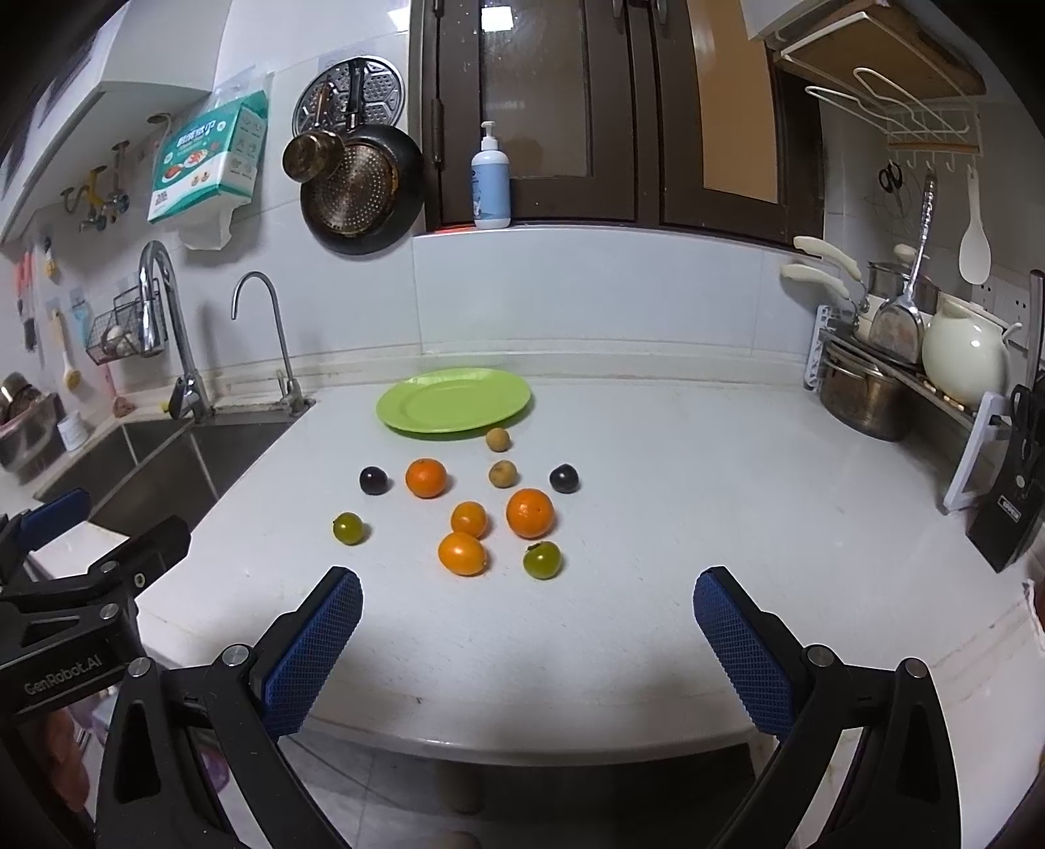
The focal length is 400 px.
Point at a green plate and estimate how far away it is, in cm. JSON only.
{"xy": [451, 399], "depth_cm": 58.0}
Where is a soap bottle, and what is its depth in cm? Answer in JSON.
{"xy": [491, 187], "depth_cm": 51.9}
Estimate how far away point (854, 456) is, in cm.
42.5
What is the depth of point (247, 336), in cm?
64.2
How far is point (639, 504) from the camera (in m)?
0.369
